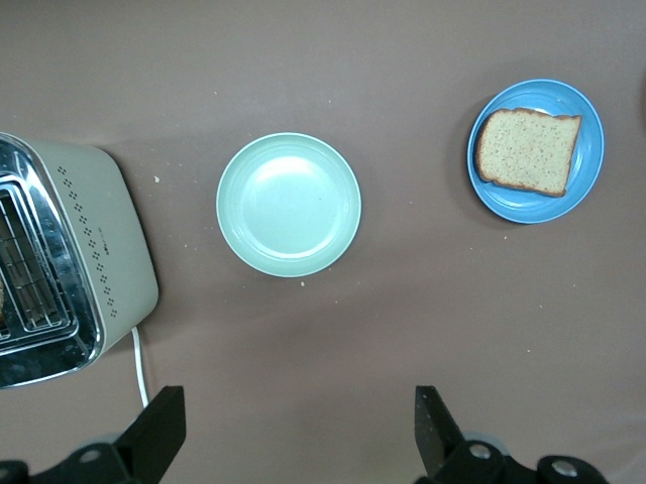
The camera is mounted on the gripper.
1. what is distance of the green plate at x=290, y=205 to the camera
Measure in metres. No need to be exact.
0.56 m
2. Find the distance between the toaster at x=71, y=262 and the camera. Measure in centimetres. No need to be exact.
38 cm
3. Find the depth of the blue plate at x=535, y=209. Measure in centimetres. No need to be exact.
57 cm
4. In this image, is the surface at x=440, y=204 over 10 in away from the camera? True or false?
True
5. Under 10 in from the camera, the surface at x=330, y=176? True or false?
False
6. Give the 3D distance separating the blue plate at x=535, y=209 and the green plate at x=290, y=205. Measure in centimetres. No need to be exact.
36 cm
